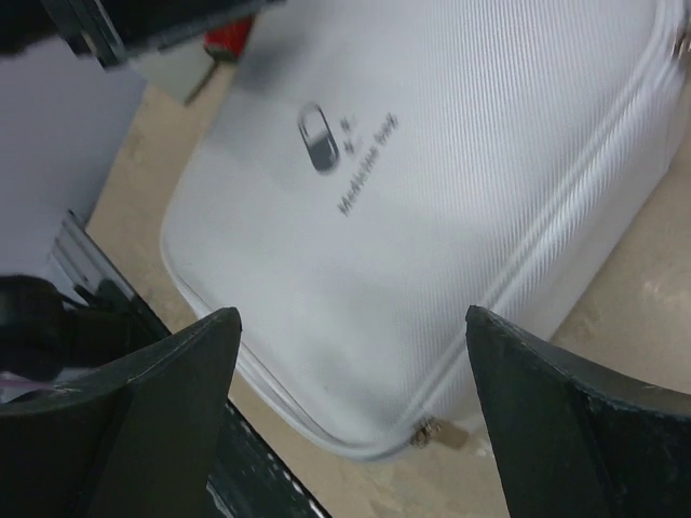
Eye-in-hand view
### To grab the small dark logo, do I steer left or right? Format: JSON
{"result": "left"}

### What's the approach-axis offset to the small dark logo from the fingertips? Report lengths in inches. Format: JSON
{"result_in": 4.9}

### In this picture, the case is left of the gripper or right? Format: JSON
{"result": "right"}

